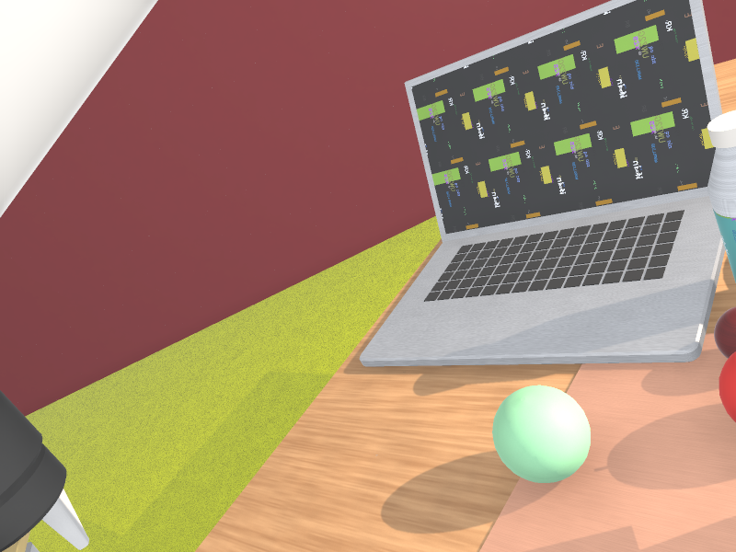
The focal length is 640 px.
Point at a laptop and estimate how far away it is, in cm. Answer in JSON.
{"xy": [568, 197], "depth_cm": 72.4}
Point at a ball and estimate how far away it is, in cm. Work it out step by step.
Position in the image: (541, 434)
Edges: (492, 434), (590, 434)
Apparent span = 590 − 492 = 98 px
Actual span ≈ 6.4 cm
Distance from the camera = focal length × actual span ÷ apparent span = 640 × 6.4 ÷ 98 = 41.8 cm
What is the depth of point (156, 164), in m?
3.112
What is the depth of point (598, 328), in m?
0.548
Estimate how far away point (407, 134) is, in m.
3.061
